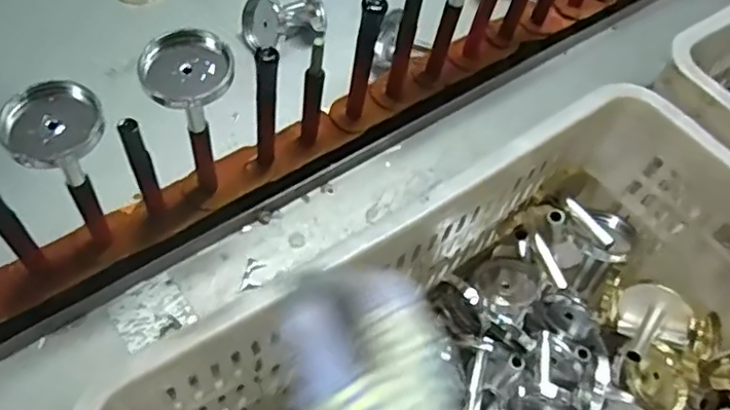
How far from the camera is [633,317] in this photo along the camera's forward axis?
0.64 metres

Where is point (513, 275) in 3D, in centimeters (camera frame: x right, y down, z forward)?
(15.2, 7.3, 68.7)

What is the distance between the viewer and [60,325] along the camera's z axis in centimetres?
51.3

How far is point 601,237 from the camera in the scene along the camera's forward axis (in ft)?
2.02

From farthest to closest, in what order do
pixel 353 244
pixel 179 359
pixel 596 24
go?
pixel 596 24, pixel 353 244, pixel 179 359

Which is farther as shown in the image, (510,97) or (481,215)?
(510,97)

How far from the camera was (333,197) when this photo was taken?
1.988 ft

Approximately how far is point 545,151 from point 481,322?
0.588 feet

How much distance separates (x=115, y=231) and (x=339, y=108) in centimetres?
24.8

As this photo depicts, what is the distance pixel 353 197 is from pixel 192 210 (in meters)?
0.15

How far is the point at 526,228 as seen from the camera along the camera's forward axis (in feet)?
2.08

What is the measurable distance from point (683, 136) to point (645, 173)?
0.171 ft

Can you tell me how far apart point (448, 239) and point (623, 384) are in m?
0.23

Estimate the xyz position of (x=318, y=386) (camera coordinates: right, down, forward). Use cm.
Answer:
(-2.2, 8.3, 29.6)

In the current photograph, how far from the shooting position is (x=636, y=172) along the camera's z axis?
60.3 cm

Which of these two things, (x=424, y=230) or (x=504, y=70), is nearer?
(x=424, y=230)

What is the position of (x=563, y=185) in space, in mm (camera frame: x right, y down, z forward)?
(189, -20, 634)

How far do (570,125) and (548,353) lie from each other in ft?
0.73

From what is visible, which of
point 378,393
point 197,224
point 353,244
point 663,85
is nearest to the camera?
point 378,393

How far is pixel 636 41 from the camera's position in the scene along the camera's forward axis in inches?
29.50

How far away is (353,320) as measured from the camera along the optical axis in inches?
12.14

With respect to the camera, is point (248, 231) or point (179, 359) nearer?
point (179, 359)

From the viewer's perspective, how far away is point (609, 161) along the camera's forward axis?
610 millimetres
